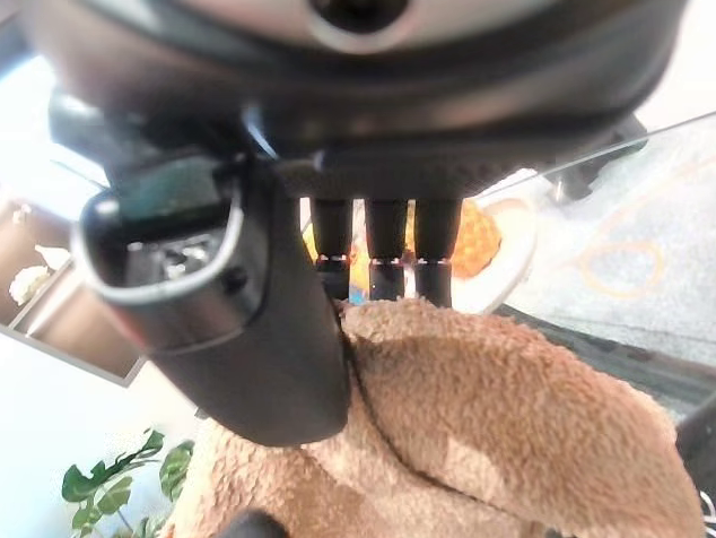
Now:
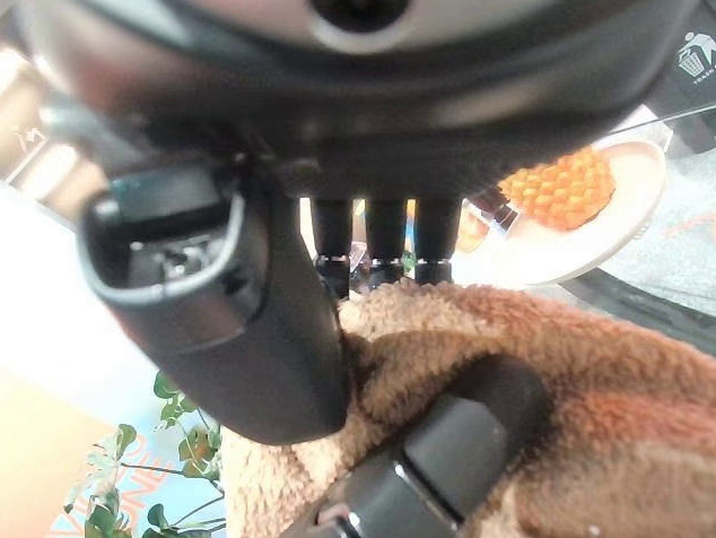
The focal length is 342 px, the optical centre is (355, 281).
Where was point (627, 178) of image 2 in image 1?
[510, 228]
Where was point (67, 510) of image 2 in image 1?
out of view
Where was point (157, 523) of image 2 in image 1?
out of view
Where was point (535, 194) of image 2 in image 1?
hidden
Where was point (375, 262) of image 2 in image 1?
on the gripper
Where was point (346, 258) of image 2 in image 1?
on the gripper
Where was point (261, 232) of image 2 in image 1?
on the gripper
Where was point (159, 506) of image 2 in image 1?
out of view
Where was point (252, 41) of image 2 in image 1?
on the gripper
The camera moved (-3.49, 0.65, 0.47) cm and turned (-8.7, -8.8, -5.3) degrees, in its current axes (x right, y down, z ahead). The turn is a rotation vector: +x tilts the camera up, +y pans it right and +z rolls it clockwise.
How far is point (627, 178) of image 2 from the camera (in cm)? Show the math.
In image 1: (510, 228)
Lens distortion: small
Without the rotation = (510, 228) rotated by (8.7, 8.8, 5.3) degrees = (593, 185)
Shift in x = 593 − 627 = -34 px
Pixels from centre = 593 − 355 = 238 px
Depth = (focal length × move right − pixels from centre × move ahead) / shift = (342 × (-3.49) − 238 × 0.47) / (-34) = (-1193.58 − 111.86) / (-34) = -1305.44 / (-34) = 38.4 cm
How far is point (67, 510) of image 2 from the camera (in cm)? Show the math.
In image 1: out of view, so can't triangulate
Estimated depth ≈ 98.9 cm
